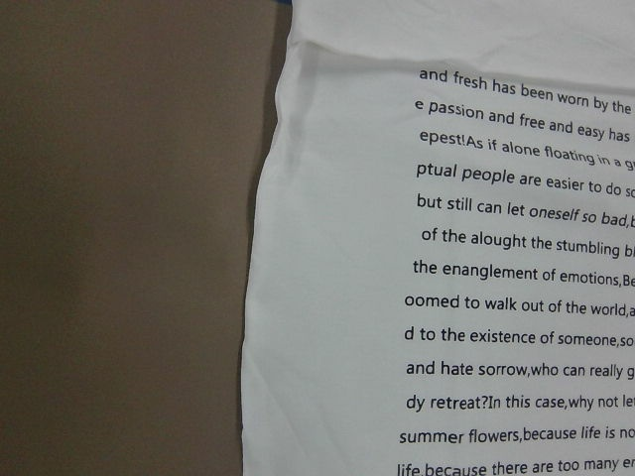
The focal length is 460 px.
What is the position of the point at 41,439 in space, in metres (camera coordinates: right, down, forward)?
(-0.155, 0.111, 0.257)

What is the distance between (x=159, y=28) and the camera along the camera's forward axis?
28.2cm

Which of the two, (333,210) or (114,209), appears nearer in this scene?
(114,209)

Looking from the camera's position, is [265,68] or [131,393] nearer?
[131,393]

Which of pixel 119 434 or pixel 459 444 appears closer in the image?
pixel 119 434

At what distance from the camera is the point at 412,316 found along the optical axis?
12.14 inches

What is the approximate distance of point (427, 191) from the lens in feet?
1.032

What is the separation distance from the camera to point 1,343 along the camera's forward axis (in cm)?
25.4

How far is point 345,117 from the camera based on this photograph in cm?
30.3

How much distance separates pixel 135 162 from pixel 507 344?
27.2cm

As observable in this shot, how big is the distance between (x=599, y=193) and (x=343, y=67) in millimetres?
210

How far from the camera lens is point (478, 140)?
323 millimetres

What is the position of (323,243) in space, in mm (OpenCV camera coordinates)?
(4, 2, 298)

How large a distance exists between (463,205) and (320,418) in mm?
172

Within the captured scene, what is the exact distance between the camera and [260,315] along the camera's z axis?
0.940 feet

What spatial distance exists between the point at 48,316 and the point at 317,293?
0.512 feet

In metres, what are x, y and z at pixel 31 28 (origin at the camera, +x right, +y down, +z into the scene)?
(-0.166, -0.123, 0.266)

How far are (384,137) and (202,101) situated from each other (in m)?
0.119

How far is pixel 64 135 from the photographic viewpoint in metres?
0.267

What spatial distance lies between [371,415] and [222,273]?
13.3cm

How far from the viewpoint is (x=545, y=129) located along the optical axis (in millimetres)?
337
